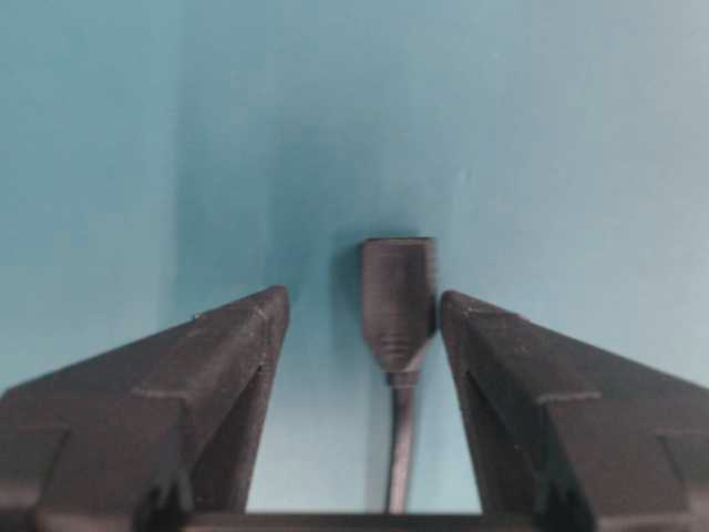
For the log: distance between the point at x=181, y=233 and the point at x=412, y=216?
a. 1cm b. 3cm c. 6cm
c
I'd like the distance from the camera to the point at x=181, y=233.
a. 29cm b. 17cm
b
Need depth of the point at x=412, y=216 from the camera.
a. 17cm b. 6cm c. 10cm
a
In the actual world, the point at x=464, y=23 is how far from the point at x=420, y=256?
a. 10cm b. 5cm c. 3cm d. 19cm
b
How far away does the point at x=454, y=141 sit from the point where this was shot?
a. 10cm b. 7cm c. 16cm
c
